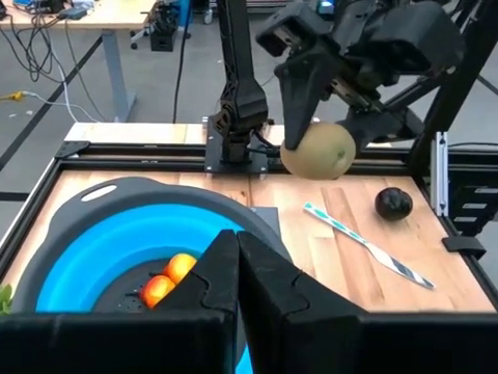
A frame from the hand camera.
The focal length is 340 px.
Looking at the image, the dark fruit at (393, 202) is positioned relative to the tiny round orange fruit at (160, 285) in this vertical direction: up.
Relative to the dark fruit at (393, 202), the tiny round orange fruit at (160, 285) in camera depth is closer.
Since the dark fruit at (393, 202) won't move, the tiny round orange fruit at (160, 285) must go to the right in the image to meet it.
